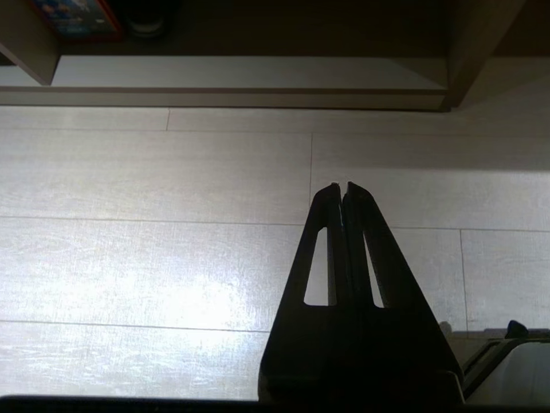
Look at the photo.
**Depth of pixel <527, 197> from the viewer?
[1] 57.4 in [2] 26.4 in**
2

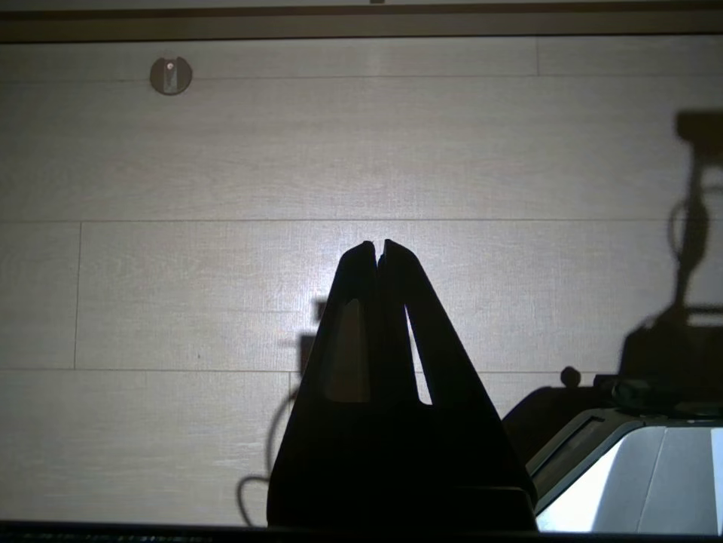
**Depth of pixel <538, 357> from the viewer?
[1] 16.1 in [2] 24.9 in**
2

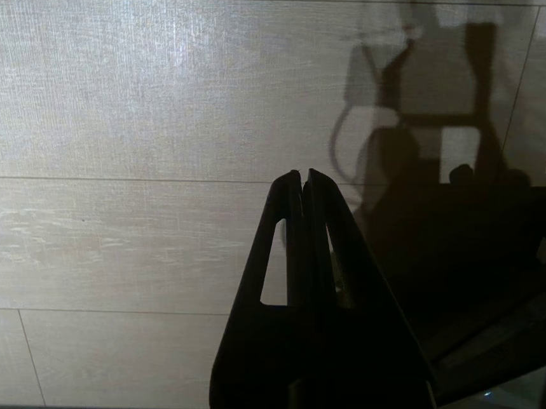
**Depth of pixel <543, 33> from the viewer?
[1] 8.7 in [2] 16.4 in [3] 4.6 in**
2

